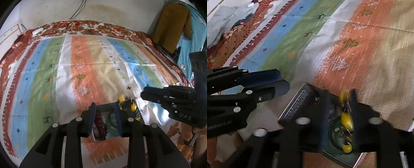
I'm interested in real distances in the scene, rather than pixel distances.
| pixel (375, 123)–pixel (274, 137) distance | 60 mm |
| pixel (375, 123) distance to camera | 74 mm |
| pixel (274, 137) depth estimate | 79 mm |
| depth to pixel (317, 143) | 72 mm |
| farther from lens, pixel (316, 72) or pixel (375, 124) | pixel (316, 72) |
